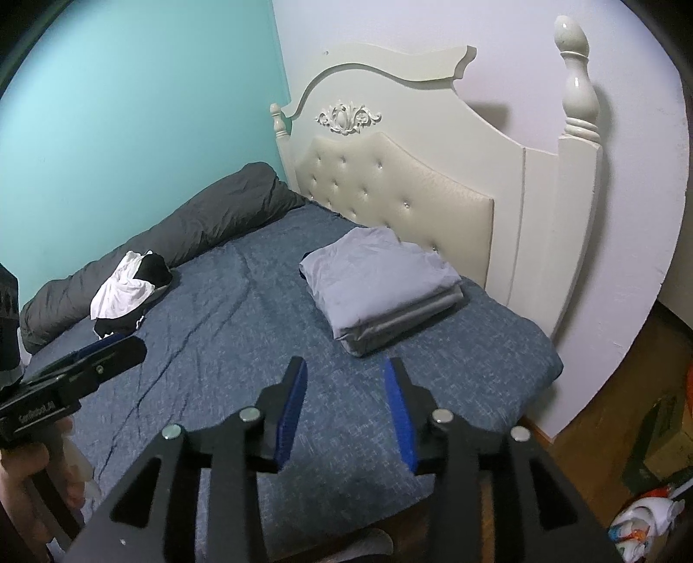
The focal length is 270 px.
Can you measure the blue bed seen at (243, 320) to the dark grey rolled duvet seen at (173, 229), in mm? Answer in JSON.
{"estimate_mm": 683}

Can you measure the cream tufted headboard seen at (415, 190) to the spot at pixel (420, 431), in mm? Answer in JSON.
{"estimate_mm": 595}

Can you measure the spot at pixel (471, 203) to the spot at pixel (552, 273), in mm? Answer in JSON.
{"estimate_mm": 208}

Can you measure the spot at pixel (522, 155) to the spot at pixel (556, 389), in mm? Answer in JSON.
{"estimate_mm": 594}

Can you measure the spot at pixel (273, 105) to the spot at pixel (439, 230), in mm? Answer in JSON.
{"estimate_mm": 898}

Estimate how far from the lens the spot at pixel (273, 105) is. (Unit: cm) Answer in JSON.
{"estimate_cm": 88.7}

